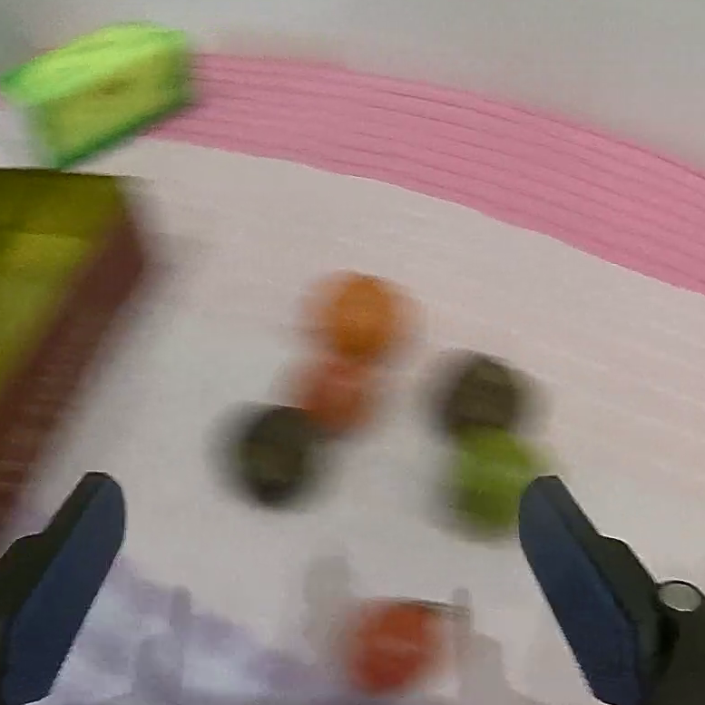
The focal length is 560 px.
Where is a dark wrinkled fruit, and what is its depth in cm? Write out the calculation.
Location: (279, 438)
Edges: (244, 487), (311, 420)
Apparent size = sqrt((311 - 244)^2 + (487 - 420)^2) = 95 px
Physical size: about 3.3 cm
Distance from the camera = focal length * physical size / apparent size = 560 * 3.3 / 95 = 19.5 cm
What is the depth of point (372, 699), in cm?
15.3
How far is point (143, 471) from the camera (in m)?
0.210
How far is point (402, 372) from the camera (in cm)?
23.8
